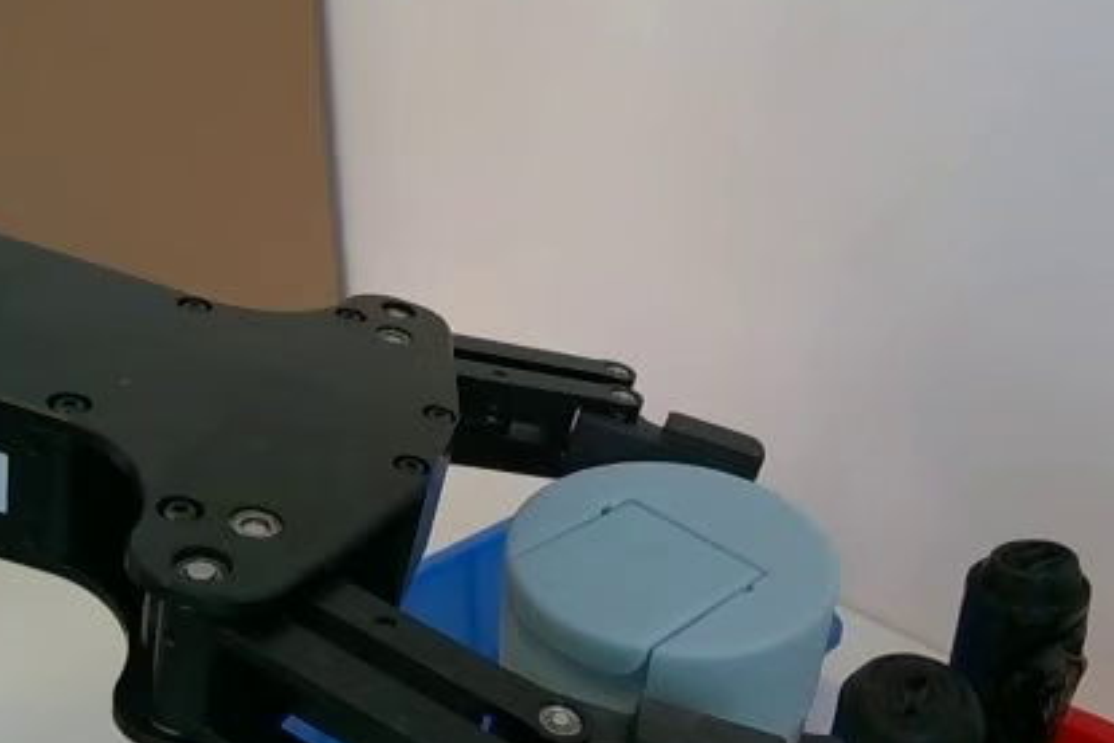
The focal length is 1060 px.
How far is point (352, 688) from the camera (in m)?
0.112
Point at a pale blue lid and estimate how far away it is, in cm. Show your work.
Location: (675, 583)
Edge pixels: (509, 562), (831, 619)
Size in the image = √((831 - 509)² + (619 - 562)²) = 327 px
Physical size ≈ 4.4 cm
Depth = focal length · physical size / size in the image = 1060 · 4.4 / 327 = 14.3 cm
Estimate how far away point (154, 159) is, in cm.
72.8
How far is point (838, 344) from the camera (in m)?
0.563
